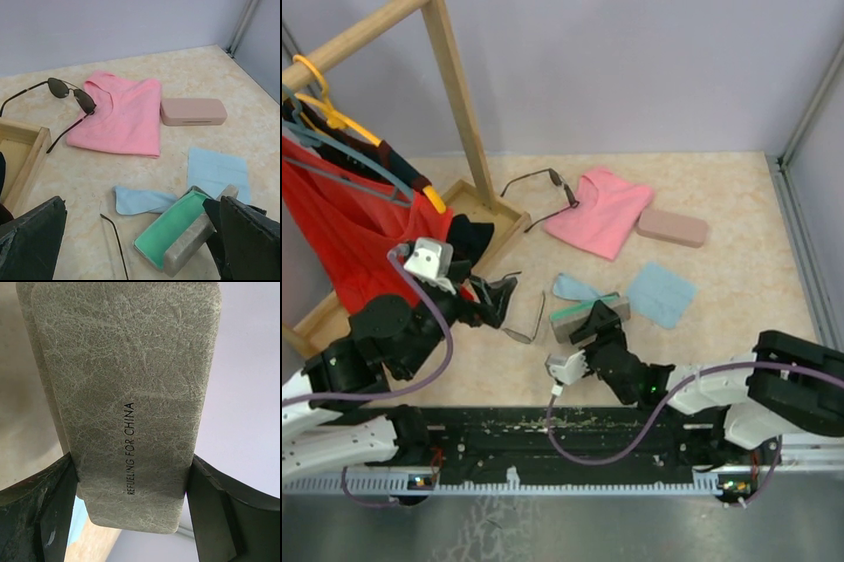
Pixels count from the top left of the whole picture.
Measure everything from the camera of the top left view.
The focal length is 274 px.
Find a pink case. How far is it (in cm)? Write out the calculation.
Position in the image: (192, 112)
Edges: (160, 112), (226, 112)
Apparent size = 226 - 160 = 66 px
True size ≈ 16.9 cm
Distance from the camera = focal length · true size / apparent size = 274 · 16.9 / 66 = 70.2 cm
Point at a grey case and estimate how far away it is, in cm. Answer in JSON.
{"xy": [188, 239], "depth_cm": 36.4}
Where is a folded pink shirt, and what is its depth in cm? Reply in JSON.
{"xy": [121, 120], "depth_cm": 61.0}
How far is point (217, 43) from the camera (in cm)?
92.8
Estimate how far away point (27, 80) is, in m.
0.673
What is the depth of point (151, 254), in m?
0.419
